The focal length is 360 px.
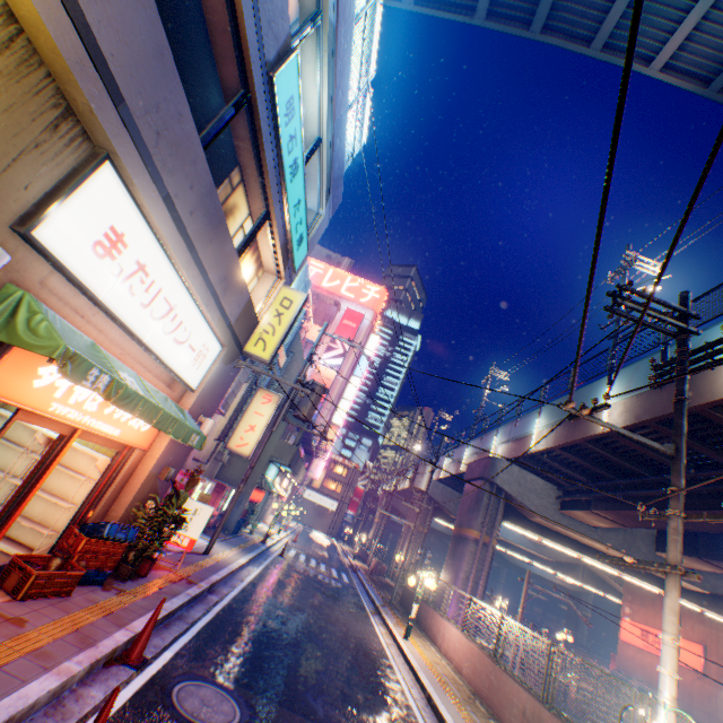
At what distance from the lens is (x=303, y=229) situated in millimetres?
10789

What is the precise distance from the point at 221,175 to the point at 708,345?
1026 cm

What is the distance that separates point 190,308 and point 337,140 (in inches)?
274

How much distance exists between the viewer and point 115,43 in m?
3.75

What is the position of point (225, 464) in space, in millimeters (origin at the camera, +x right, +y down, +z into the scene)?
(-7684, 5835, 20406)

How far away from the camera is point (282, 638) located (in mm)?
8828

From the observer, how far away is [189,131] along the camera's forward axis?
5.16 meters

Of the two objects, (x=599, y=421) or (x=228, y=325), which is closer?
(x=599, y=421)

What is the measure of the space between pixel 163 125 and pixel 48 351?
3.19 m

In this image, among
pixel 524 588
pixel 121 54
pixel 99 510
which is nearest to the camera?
pixel 121 54

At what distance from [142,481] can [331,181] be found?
32.9 feet

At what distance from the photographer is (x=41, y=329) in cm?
379

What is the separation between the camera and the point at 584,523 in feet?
65.1

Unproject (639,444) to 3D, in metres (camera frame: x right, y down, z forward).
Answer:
(10.41, 3.10, 13.52)

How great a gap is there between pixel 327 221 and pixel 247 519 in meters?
19.3

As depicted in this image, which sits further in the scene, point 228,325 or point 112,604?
point 228,325

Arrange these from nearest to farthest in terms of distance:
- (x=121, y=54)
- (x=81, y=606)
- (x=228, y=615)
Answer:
(x=121, y=54)
(x=81, y=606)
(x=228, y=615)

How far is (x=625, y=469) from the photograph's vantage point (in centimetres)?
1599

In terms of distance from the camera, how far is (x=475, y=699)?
10023 mm

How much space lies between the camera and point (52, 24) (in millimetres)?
3184

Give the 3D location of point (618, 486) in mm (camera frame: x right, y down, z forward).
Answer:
(11564, 5617, 16266)

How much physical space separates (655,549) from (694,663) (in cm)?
1014

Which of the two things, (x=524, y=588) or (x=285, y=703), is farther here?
(x=524, y=588)
